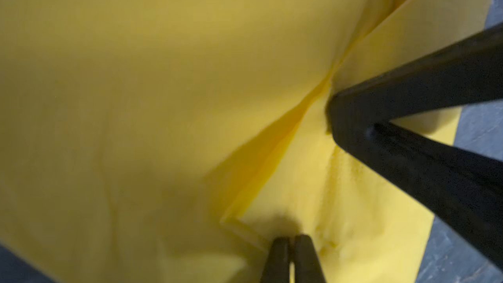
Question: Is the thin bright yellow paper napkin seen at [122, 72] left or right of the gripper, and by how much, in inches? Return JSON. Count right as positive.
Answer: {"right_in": -1.5}

